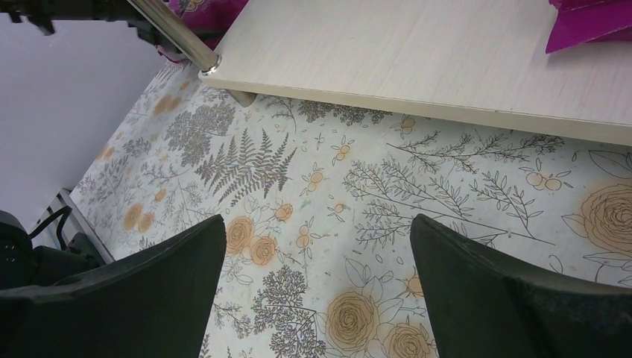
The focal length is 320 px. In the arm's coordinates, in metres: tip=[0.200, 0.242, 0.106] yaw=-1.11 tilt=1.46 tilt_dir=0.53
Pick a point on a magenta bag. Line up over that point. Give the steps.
Magenta bag: at (593, 20)
Going straight down, the gripper lands at: (393, 275)
Error right in the picture ≈ 0.131 m
Error up in the picture ≈ 0.066 m
Picture right, in the arm's axes = (cos(yaw), sin(yaw)) = (cos(-1.11), sin(-1.11)) = (0.445, -0.896)
Picture up, in the arm's axes = (-sin(yaw), cos(yaw)) = (0.896, 0.445)
Move = error right × picture right + error up × picture up = 0.131 × (0.445, -0.896) + 0.066 × (0.896, 0.445) = (0.117, -0.088) m
Target = tip + move = (0.200, 0.242) + (0.117, -0.088) = (0.317, 0.154) m
Distance to move = √(0.117² + (-0.088)²) = 0.146 m
Lined up before the move (within 0.02 m)? 0.146 ≥ 0.02, so no
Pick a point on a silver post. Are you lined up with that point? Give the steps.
Silver post: at (209, 57)
Going straight down, the gripper lands at: (393, 275)
Error right in the picture ≈ -0.151 m
Error up in the picture ≈ 0.246 m
Picture right, in the arm's axes = (cos(yaw), sin(yaw)) = (cos(-1.11), sin(-1.11)) = (0.445, -0.896)
Picture up, in the arm's axes = (-sin(yaw), cos(yaw)) = (0.896, 0.445)
Move = error right × picture right + error up × picture up = -0.151 × (0.445, -0.896) + 0.246 × (0.896, 0.445) = (0.153, 0.245) m
Target = tip + move = (0.200, 0.242) + (0.153, 0.245) = (0.353, 0.487) m
Distance to move = √(0.153² + 0.245²) = 0.289 m
Lined up (within 0.02 m)? 0.289 ≥ 0.02, so no
